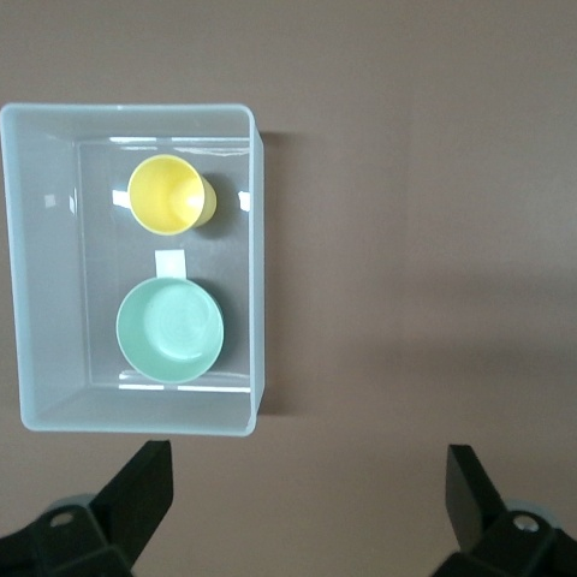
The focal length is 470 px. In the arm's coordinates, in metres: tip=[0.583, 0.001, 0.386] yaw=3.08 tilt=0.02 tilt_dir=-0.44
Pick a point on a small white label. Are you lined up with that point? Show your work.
Small white label: pixel (170, 261)
Where the gripper would land: (339, 320)
Offset right in the image ≈ -0.199 m
Offset up in the image ≈ 0.073 m
Image right, in the arm's axes = (cos(yaw), sin(yaw)) = (cos(3.08), sin(3.08)) = (-0.998, 0.062)
Image up, in the arm's axes = (-sin(yaw), cos(yaw)) = (-0.062, -0.998)
Move = offset right · image right + offset up · image up = -0.199 · (-0.998, 0.062) + 0.073 · (-0.062, -0.998) = (0.194, -0.085) m
Target = tip + move = (0.583, 0.001) + (0.194, -0.085) = (0.777, -0.084) m
Distance to move = √(0.194² + (-0.085)²) = 0.212 m
Lined up (within 0.02 m)? 0.212 ≥ 0.02, so no
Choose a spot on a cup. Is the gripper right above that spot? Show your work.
Cup: pixel (172, 198)
Where the gripper would land: (339, 320)
Offset right in the image ≈ -0.189 m
Offset up in the image ≈ 0.144 m
Image right, in the arm's axes = (cos(yaw), sin(yaw)) = (cos(3.08), sin(3.08)) = (-0.998, 0.062)
Image up, in the arm's axes = (-sin(yaw), cos(yaw)) = (-0.062, -0.998)
Move = offset right · image right + offset up · image up = -0.189 · (-0.998, 0.062) + 0.144 · (-0.062, -0.998) = (0.180, -0.155) m
Target = tip + move = (0.583, 0.001) + (0.180, -0.155) = (0.763, -0.154) m
Distance to move = √(0.180² + (-0.155)²) = 0.238 m
Lined up (within 0.02 m)? 0.238 ≥ 0.02, so no
